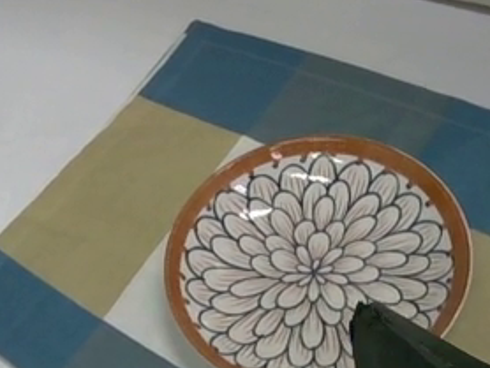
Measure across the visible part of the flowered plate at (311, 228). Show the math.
True size ~ 20.2 cm
Opposite edges: (191, 341), (440, 181)
Size in pixels = sqrt((440 - 191)**2 + (341 - 181)**2) = 296 px
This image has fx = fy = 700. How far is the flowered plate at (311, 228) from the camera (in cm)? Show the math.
Depth = focal length * true size / size in pixels = 700 * 20.2 / 296 = 47.8 cm
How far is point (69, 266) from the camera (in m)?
0.55
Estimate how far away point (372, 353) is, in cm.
13.5
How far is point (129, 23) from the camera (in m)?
0.72
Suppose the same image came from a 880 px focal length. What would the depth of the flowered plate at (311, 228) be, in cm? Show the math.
Depth = focal length * true size / size in pixels = 880 * 20.2 / 296 = 60.1 cm
